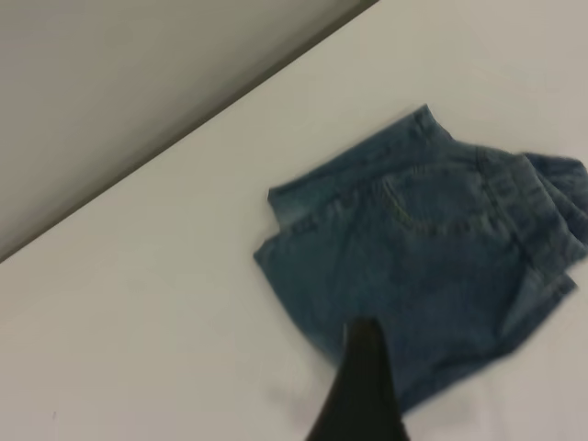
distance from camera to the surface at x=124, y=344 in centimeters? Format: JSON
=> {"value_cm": 53.6}
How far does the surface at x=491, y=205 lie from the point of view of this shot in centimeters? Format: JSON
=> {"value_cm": 51.6}
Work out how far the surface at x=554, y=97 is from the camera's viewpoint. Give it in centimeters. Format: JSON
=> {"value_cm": 57.4}
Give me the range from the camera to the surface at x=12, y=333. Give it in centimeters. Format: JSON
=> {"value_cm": 54.7}
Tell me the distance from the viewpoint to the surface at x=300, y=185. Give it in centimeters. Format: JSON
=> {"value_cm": 55.8}
